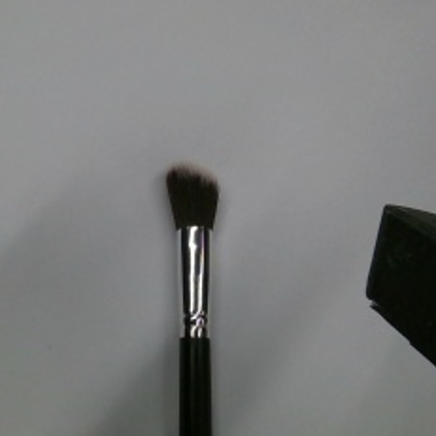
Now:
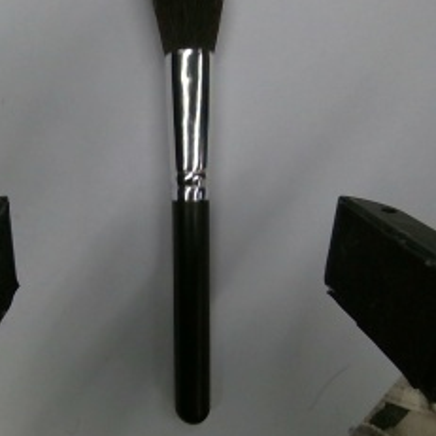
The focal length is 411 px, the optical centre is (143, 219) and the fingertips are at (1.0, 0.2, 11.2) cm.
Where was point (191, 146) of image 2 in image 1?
[196, 293]
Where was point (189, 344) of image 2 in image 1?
out of view
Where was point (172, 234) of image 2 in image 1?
[179, 367]
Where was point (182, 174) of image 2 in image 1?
[188, 316]
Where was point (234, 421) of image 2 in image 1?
out of view
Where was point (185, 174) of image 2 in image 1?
[191, 315]
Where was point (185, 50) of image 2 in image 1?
[192, 226]
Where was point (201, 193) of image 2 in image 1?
[203, 332]
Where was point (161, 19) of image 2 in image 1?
[174, 206]
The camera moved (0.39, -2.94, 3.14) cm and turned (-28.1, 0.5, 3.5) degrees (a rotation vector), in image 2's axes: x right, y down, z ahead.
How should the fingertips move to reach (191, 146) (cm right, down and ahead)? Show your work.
Match in image 1: (196, 293)
Lens distortion: small
Corrected for the turn = (196, 293) rotated by (28.1, -0.5, -3.5) degrees = (192, 83)
Disparity in y = 83 - 146 = -63 px
Pixels from centre = 83 - 219 = -136 px
Depth = (focal length · move down - pixels from centre · move ahead) / disparity = (411 · (-2.94) - (-136) · 3.14) / (-63) = (-1208.34 - (-427.04)) / (-63) = -781.3 / (-63) = 12.4 cm
Right of the camera = (x - centre x) · depth / focal length = (191 - 143) · 12.4 / 411 = 1.4 cm
Down from the camera = (y - centre y) · depth / focal length = (146 - 219) · 12.4 / 411 = -2.2 cm
From the fingertips = (right, down, depth) - fingertips = (1.4, -2.2, 12.4) - (1.0, 0.2, 11.2) = (0.4, -2.4, 1.2) cm
Between the fingers? no
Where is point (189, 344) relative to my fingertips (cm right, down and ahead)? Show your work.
Match in image 1: out of view, so can't triangulate
Depth by eye ≈ 13.0 cm
Right of the camera = (x - centre x) · depth / focal length = (189 - 143) · 13.0 / 411 = 1.5 cm
Down from the camera = (y - centre y) · depth / focal length = (344 - 219) · 13.0 / 411 = 4.0 cm
From the fingertips = (right, down, depth) - fingertips = (1.5, 4.0, 13.0) - (1.0, 0.2, 11.2) = (0.5, 3.8, 1.8) cm
Between the fingers? no
